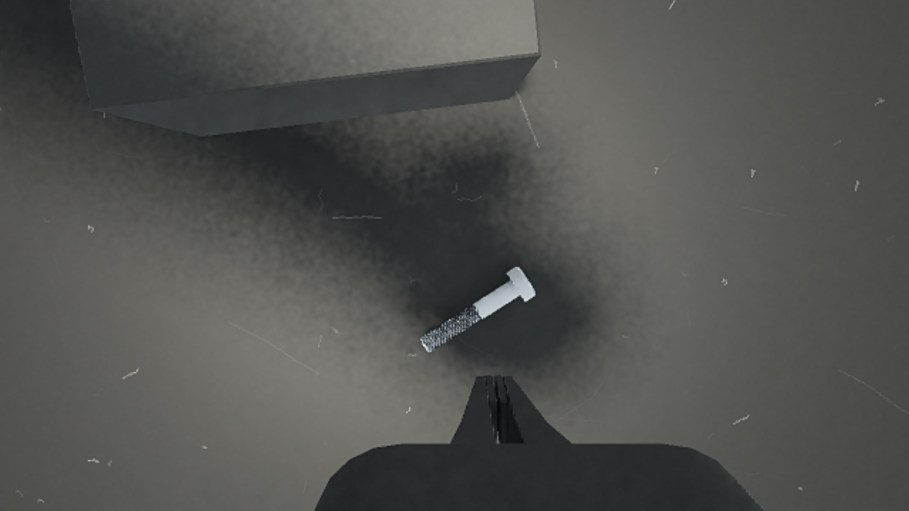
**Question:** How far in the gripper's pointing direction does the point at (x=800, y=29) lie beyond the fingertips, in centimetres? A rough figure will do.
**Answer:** ~9 cm

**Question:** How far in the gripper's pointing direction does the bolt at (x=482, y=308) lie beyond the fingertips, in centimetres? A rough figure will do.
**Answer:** ~7 cm

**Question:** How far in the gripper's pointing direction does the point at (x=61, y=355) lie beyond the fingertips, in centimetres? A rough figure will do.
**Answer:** ~8 cm

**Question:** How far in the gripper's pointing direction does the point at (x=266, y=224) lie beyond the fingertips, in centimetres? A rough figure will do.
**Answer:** ~8 cm

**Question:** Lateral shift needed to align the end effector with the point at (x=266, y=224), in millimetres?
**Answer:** Left 96 mm

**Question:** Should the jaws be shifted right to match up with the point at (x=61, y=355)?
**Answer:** No

